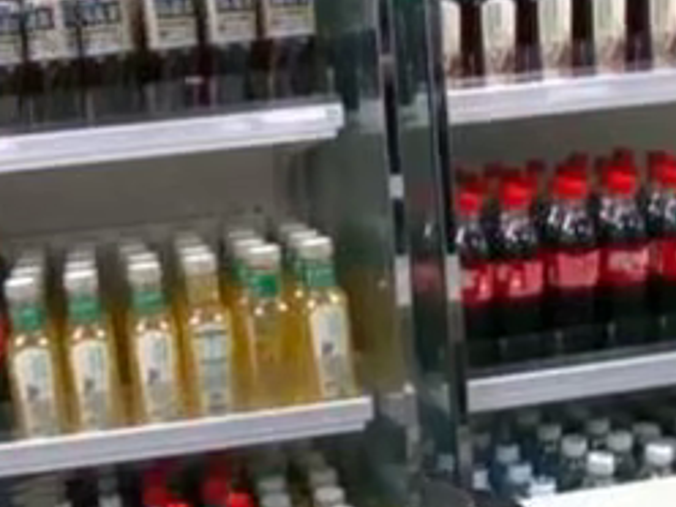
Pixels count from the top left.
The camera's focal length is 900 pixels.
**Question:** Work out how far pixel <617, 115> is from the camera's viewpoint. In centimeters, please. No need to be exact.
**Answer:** 152

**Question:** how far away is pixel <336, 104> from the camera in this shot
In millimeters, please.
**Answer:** 1083

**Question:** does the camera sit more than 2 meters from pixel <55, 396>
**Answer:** nope

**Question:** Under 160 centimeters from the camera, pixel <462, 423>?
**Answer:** yep

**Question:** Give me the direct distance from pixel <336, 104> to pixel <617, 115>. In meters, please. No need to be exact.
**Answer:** 0.62

